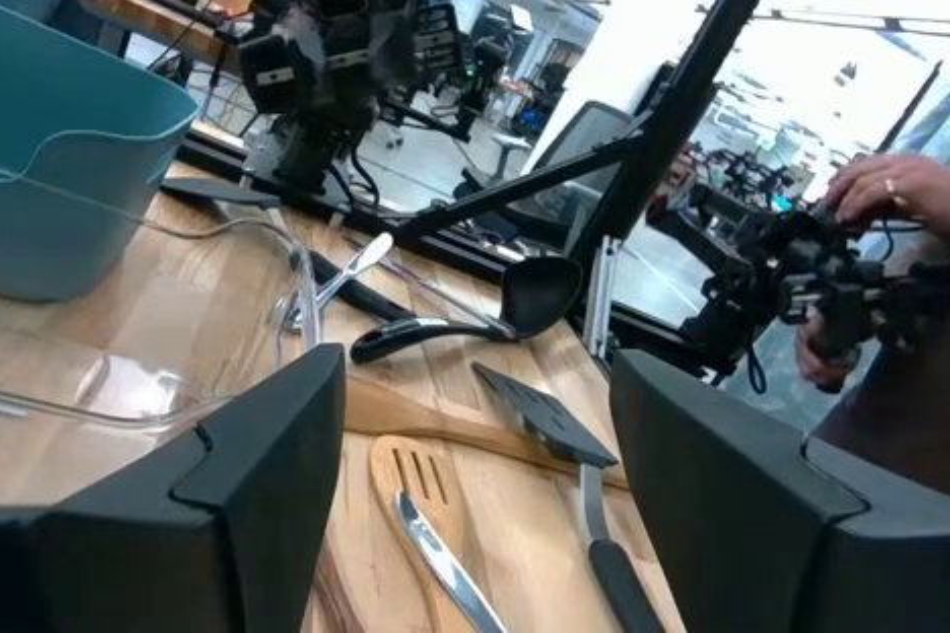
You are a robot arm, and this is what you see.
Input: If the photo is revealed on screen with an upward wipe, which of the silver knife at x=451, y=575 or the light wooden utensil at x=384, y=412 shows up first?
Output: The silver knife.
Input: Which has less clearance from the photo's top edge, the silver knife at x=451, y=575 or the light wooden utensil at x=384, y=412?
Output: The light wooden utensil.
